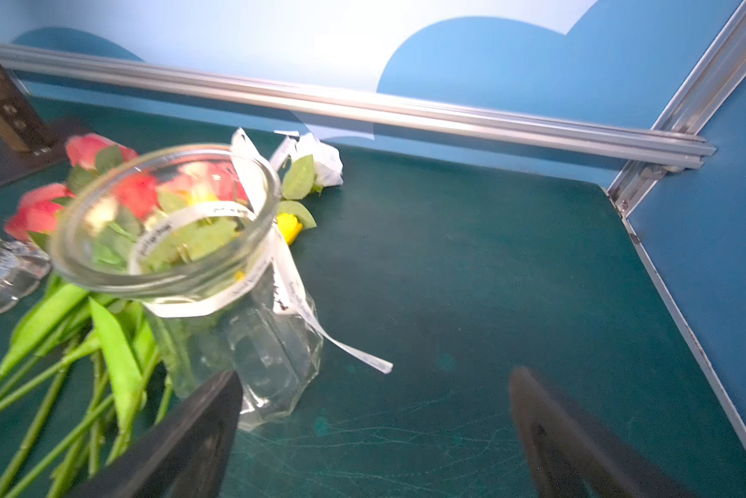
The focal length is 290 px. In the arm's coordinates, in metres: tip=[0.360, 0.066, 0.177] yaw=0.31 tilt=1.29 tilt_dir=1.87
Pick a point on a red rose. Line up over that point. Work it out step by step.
Red rose: pixel (35, 218)
Going straight down, the gripper lands at: (359, 486)
Gap right in the image ≈ -0.363 m
Gap up in the image ≈ 0.199 m
Image right, in the arm's axes = (cos(yaw), sin(yaw)) = (cos(0.31), sin(0.31)) = (0.952, 0.305)
Image up, in the arm's axes = (-sin(yaw), cos(yaw)) = (-0.305, 0.952)
Move = gap right × image right + gap up × image up = -0.363 × (0.952, 0.305) + 0.199 × (-0.305, 0.952) = (-0.406, 0.079) m
New position = tip + move = (0.360, 0.066) + (-0.406, 0.079) = (-0.046, 0.145) m
Distance to move = √((-0.406)² + 0.079²) = 0.414 m
Lined up before the move (within 0.02 m)? 0.414 ≥ 0.02, so no
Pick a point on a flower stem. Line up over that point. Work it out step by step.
Flower stem: pixel (92, 416)
Going straight down, the gripper lands at: (359, 486)
Gap right in the image ≈ -0.203 m
Gap up in the image ≈ 0.034 m
Image right, in the arm's axes = (cos(yaw), sin(yaw)) = (cos(0.31), sin(0.31)) = (0.952, 0.305)
Image up, in the arm's axes = (-sin(yaw), cos(yaw)) = (-0.305, 0.952)
Move = gap right × image right + gap up × image up = -0.203 × (0.952, 0.305) + 0.034 × (-0.305, 0.952) = (-0.204, -0.030) m
New position = tip + move = (0.360, 0.066) + (-0.204, -0.030) = (0.156, 0.036) m
Distance to move = √((-0.204)² + (-0.030)²) = 0.206 m
Lined up before the move (within 0.02 m)? 0.206 ≥ 0.02, so no
